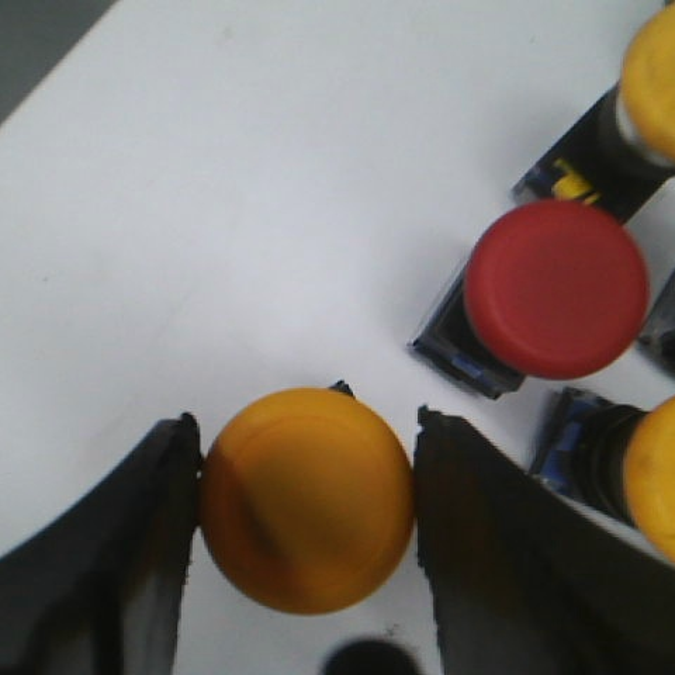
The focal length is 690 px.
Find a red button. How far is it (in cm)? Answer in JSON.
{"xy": [554, 291], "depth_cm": 14.6}
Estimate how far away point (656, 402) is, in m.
0.219
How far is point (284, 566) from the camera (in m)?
0.122
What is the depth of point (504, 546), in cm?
8.3
